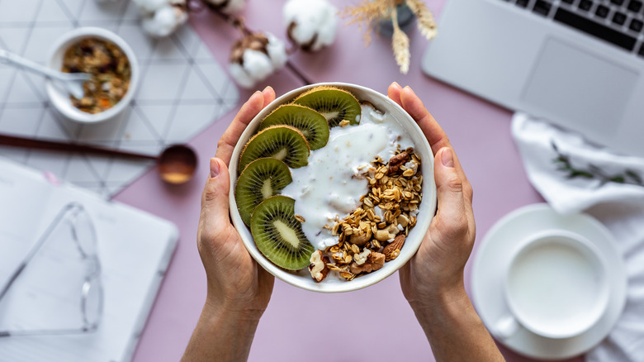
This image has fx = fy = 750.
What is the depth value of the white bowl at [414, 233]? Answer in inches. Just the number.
21.9
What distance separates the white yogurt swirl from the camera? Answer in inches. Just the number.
21.8
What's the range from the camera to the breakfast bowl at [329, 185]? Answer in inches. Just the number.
21.8
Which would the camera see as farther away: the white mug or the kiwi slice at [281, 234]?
white mug
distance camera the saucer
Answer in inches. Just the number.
28.0
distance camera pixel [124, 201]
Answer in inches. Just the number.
29.5
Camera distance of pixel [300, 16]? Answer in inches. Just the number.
27.6
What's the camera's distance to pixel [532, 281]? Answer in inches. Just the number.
27.9
